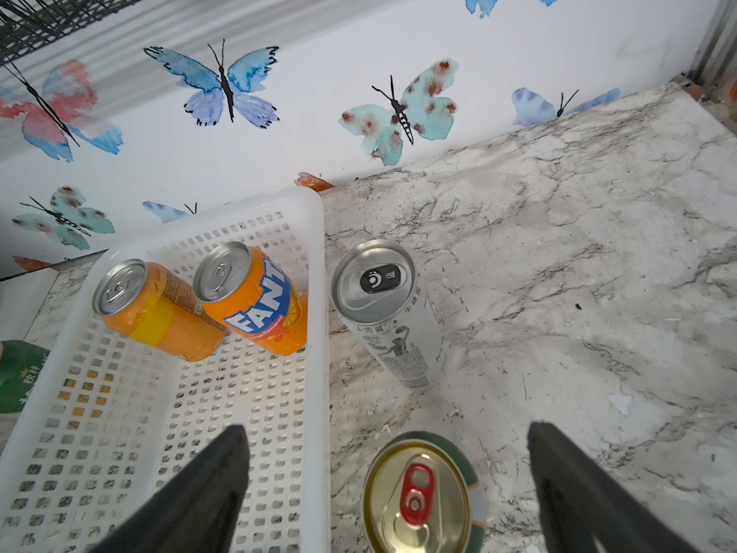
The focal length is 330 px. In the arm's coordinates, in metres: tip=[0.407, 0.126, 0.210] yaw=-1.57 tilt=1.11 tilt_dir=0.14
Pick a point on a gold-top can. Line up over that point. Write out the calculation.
Gold-top can: pixel (416, 495)
Going straight down, the gripper lands at: (428, 475)
Offset right in the image ≈ -0.006 m
Offset up in the image ≈ -0.008 m
Image right, in the arm's axes = (cos(yaw), sin(yaw)) = (cos(-1.57), sin(-1.57)) = (0.001, -1.000)
Image up, in the arm's axes = (-sin(yaw), cos(yaw)) = (1.000, 0.001)
Move = offset right * image right + offset up * image up = -0.006 * (0.001, -1.000) + (-0.008) * (1.000, 0.001) = (-0.008, 0.006) m
Target = tip + move = (0.407, 0.126) + (-0.008, 0.006) = (0.399, 0.132) m
Distance to move = sqrt((-0.008)^2 + 0.006^2) = 0.010 m
Lined up before moving (within 0.02 m)? 0.010 < 0.02, so yes
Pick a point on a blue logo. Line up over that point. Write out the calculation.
Blue logo: pixel (259, 308)
Going straight down, the gripper lands at: (428, 475)
Offset right in the image ≈ -0.132 m
Offset up in the image ≈ 0.111 m
Image right, in the arm's axes = (cos(yaw), sin(yaw)) = (cos(-1.57), sin(-1.57)) = (0.001, -1.000)
Image up, in the arm's axes = (-sin(yaw), cos(yaw)) = (1.000, 0.001)
Move = offset right * image right + offset up * image up = -0.132 * (0.001, -1.000) + 0.111 * (1.000, 0.001) = (0.111, 0.132) m
Target = tip + move = (0.407, 0.126) + (0.111, 0.132) = (0.518, 0.258) m
Distance to move = sqrt(0.111^2 + 0.132^2) = 0.172 m
Lined up before moving (within 0.02 m)? 0.172 >= 0.02, so no
